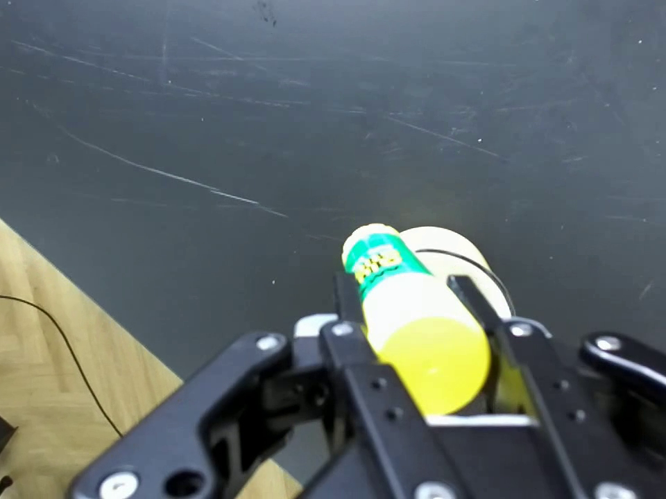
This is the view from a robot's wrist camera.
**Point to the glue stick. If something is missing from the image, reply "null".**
(x=412, y=312)

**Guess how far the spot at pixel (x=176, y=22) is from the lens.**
0.357 m.

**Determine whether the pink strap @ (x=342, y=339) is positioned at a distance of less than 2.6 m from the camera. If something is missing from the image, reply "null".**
null

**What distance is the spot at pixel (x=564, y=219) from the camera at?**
0.345 m.

